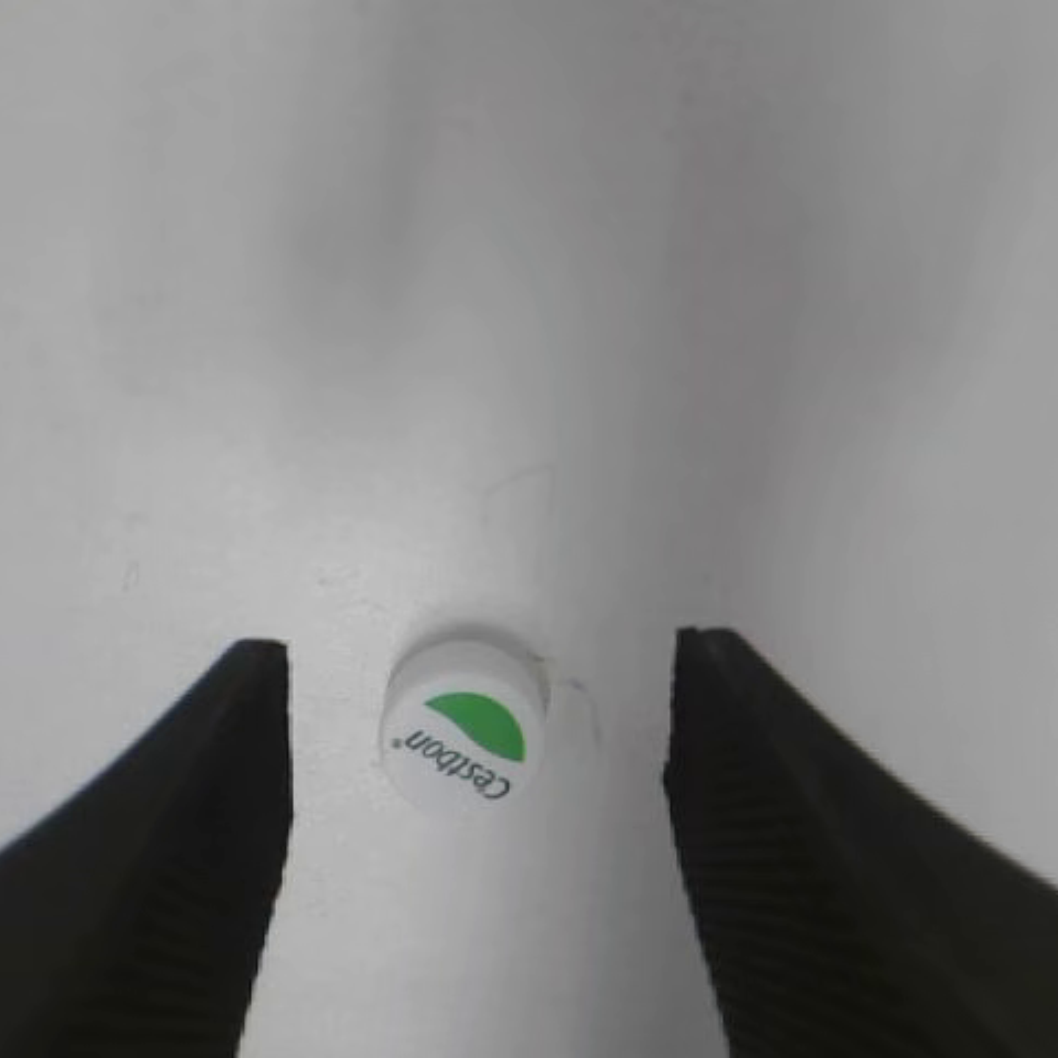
The distance between the lens and the cap at pixel (463, 726) is 20.0 cm.
To fit around the cap at pixel (463, 726), the fingers should spread 3.0 cm.
